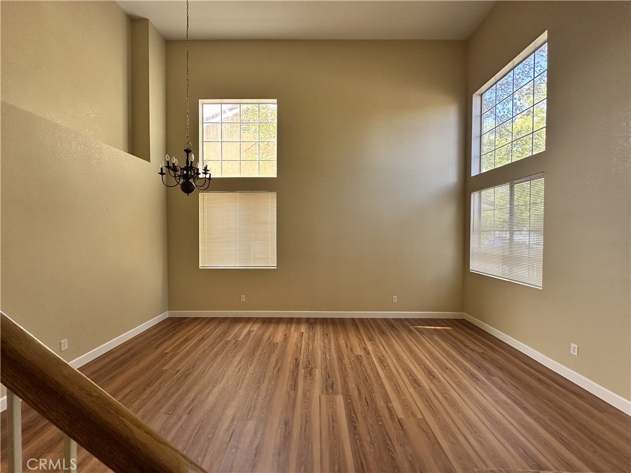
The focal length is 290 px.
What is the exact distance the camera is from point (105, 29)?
3863 millimetres

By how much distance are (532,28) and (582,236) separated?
8.66ft

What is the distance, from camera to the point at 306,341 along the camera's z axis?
12.6ft

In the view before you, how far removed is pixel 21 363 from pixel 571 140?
4.15 m

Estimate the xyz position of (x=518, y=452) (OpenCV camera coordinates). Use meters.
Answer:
(1.36, 1.45, 1.91)

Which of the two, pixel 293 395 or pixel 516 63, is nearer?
pixel 293 395

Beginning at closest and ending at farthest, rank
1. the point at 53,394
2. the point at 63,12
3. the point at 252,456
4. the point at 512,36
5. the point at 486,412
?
the point at 53,394, the point at 252,456, the point at 486,412, the point at 63,12, the point at 512,36

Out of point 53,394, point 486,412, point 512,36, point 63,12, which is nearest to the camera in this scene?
point 53,394

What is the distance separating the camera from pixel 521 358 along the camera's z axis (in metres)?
3.37

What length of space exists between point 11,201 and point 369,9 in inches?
195

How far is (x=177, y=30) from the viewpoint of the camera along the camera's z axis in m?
4.70

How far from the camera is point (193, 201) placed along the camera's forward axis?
5008mm

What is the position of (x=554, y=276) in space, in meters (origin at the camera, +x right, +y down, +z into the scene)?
(2.60, 0.43, 3.10)

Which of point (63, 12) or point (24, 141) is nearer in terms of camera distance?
point (24, 141)

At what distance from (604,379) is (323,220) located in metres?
3.80

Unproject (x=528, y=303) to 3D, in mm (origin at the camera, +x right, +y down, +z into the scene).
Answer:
(2596, 815, 3479)

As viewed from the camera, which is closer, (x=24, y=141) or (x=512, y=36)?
(x=24, y=141)

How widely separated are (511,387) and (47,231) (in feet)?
15.6

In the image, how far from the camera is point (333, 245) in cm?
502

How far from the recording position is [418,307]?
197 inches

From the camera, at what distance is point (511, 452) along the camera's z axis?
191 cm

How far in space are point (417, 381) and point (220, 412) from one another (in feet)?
6.05

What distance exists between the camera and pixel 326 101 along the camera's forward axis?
4969 millimetres
